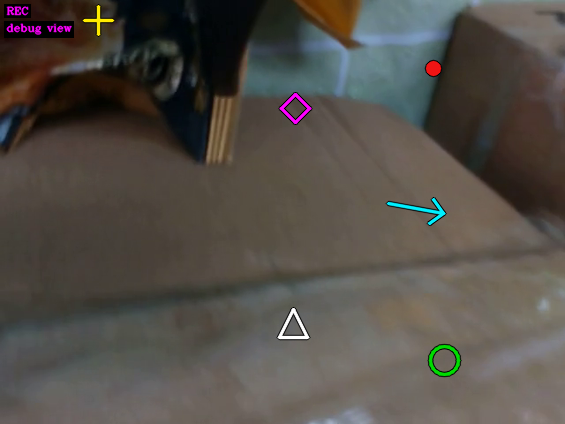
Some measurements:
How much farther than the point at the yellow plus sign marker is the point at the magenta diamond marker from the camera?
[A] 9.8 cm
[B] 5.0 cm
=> B
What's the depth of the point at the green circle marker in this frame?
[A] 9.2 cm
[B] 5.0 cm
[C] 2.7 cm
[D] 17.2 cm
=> A
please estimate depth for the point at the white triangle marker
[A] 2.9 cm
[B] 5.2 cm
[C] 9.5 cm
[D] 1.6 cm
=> C
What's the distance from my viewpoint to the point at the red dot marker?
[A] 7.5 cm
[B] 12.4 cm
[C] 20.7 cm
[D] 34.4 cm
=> C
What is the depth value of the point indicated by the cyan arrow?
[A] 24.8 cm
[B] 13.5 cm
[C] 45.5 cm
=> B
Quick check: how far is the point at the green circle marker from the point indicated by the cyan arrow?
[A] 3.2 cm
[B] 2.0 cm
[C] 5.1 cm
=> C
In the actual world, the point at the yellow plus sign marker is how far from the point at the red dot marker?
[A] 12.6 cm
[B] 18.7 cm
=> A
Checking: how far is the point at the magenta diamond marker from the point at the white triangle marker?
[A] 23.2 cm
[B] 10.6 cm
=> B
